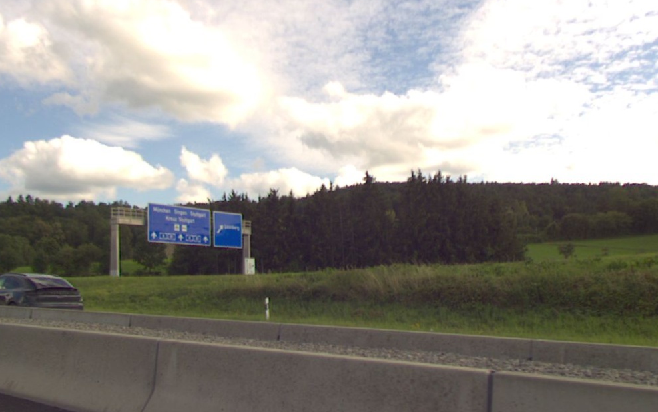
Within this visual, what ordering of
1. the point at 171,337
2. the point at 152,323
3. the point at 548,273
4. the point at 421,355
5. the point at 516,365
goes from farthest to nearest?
the point at 548,273, the point at 152,323, the point at 171,337, the point at 421,355, the point at 516,365

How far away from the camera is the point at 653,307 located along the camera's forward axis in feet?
71.2

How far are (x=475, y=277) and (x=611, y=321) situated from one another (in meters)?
7.11

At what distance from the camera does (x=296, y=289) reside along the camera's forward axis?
106 feet

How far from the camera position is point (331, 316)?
2881cm

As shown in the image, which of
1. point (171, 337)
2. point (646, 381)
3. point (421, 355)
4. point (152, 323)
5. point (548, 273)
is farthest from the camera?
point (548, 273)

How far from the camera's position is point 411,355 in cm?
688

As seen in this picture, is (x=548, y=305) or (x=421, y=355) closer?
(x=421, y=355)

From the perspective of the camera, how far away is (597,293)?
23180 mm

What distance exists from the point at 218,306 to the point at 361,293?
8735 millimetres

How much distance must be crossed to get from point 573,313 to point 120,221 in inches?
2081

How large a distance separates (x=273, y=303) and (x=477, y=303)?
36.0ft

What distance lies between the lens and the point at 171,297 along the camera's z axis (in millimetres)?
38586

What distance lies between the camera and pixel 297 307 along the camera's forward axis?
31005 millimetres

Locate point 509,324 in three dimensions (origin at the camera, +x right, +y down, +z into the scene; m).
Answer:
(6.40, 4.09, 23.41)

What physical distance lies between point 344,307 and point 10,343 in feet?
72.2

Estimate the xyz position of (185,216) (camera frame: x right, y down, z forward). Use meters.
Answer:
(-15.90, 1.15, 73.81)

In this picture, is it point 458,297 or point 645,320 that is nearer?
point 645,320

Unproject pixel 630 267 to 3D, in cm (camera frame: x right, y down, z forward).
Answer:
(1147, 228, 2525)

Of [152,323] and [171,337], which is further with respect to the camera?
[152,323]

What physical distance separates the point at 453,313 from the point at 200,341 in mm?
18793

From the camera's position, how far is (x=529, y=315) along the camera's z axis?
2394cm

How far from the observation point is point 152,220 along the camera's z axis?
2752 inches
